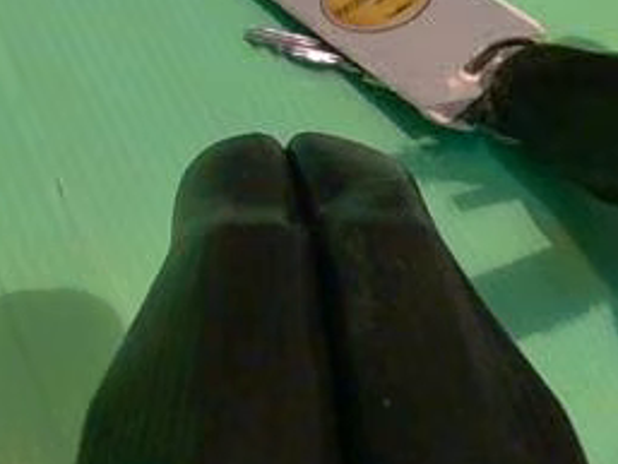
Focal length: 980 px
Tell me how far into the scene the spot at (318, 270) sits, measured from the camera.
around 7.5 cm
What's the distance to the spot at (592, 102) from the camera position?
around 18.6 cm
Which has the larger depth value, the spot at (568, 229) or the spot at (301, 304)?
the spot at (568, 229)
